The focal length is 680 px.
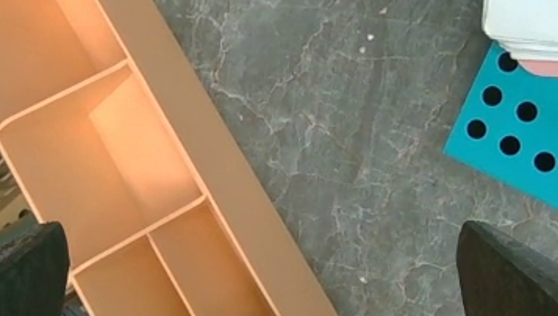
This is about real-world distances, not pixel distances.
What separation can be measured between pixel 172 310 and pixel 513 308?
25.7cm

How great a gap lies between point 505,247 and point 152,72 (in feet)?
0.830

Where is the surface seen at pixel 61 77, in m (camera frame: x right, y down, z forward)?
(-0.122, -0.045, 0.378)

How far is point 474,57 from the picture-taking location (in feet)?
0.962

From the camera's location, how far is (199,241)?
0.349 meters

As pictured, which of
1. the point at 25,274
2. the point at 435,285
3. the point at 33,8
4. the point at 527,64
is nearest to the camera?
the point at 25,274

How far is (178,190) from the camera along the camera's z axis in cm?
36.5

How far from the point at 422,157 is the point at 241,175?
96 millimetres

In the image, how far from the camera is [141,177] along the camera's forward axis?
372 millimetres

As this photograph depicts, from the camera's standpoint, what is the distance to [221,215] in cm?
32.9

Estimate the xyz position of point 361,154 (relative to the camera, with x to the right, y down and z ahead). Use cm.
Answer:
(4.0, -0.2, 33.1)

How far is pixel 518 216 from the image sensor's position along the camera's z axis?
299mm

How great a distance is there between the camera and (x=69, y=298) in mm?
415

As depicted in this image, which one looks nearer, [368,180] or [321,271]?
[368,180]

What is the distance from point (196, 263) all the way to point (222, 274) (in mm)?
17

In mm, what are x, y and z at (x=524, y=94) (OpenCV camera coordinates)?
(98, -25, 270)

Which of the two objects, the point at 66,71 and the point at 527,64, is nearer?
the point at 527,64

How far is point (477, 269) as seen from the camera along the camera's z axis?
0.442 feet

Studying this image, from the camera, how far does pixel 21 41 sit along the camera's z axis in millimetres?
371

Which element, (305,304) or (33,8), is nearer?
(305,304)

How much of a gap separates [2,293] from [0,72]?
0.876ft

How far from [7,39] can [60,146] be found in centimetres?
6.7

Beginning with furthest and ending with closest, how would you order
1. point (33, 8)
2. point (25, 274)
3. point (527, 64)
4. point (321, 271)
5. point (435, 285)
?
point (33, 8) → point (321, 271) → point (435, 285) → point (527, 64) → point (25, 274)
